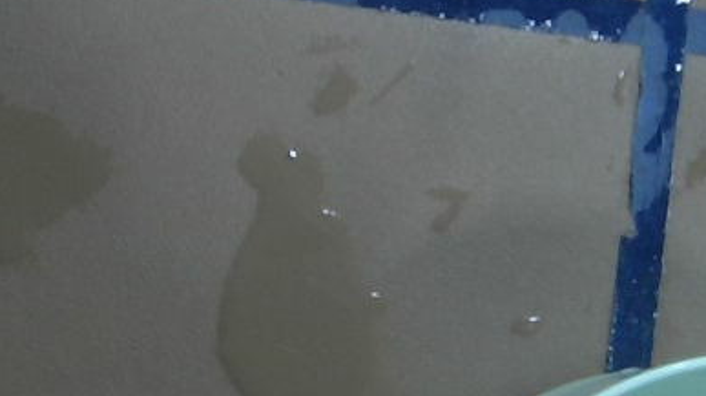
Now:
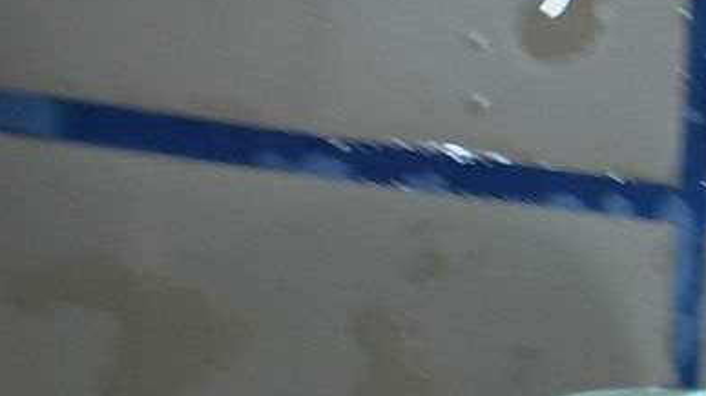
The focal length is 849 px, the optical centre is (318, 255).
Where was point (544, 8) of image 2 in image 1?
out of view
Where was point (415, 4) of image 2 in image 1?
out of view
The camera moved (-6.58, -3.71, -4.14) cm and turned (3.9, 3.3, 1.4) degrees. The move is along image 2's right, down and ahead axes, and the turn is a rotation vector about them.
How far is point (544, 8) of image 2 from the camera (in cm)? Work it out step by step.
Match in image 1: out of view, so can't triangulate
Depth by eye: about 21.9 cm
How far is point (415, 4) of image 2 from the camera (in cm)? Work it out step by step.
Match in image 1: out of view, so can't triangulate
Depth by eye: about 21.3 cm
